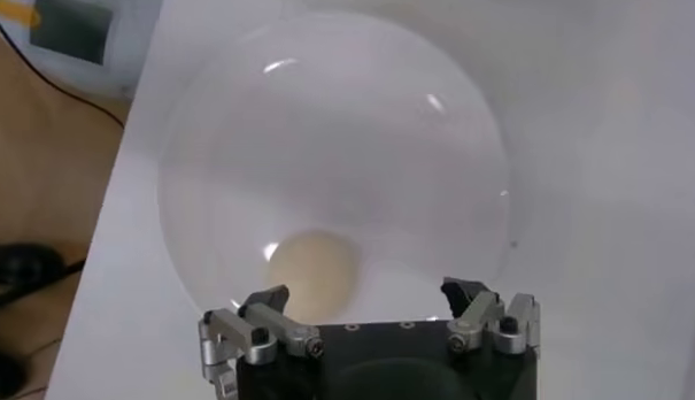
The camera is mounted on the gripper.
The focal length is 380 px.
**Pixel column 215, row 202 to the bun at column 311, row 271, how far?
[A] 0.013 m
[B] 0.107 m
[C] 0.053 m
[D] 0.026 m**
B

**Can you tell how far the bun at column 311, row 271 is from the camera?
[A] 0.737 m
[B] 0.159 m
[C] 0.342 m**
C

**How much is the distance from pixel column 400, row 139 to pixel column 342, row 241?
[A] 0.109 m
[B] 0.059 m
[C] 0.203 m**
A

